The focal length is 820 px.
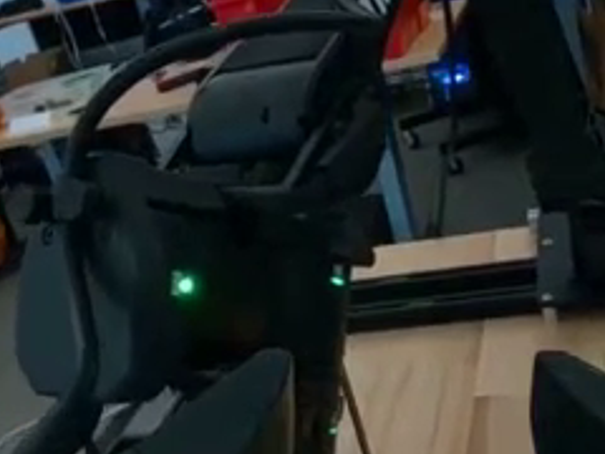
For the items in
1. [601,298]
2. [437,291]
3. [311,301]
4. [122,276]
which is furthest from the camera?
[437,291]

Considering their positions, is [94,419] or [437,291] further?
[437,291]

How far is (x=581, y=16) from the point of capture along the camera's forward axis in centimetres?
233.9

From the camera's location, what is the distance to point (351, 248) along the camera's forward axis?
0.326 m

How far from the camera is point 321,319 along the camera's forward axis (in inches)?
12.47

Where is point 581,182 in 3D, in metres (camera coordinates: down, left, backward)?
(-0.036, -0.230, -0.660)

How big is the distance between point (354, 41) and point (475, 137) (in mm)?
3353

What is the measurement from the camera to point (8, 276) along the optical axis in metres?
3.851

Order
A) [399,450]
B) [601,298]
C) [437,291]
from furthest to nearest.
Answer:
[437,291], [601,298], [399,450]

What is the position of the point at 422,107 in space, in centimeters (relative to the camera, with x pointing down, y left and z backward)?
(-55.6, -56.2, -379.8)

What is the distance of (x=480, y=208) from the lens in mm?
3018

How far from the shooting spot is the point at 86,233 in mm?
276

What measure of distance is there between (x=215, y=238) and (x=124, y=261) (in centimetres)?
3.5

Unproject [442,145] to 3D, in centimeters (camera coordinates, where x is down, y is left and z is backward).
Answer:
(-35.8, -61.8, -356.7)

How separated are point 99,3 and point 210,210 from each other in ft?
15.048

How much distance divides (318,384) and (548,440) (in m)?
0.223

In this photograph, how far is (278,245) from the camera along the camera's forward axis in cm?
30.5

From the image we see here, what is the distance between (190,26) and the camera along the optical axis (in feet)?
10.002

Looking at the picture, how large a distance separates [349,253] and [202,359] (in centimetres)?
8.2

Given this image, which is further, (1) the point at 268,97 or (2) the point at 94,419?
(1) the point at 268,97

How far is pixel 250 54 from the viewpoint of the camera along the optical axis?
1.223ft

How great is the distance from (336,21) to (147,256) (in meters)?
0.141
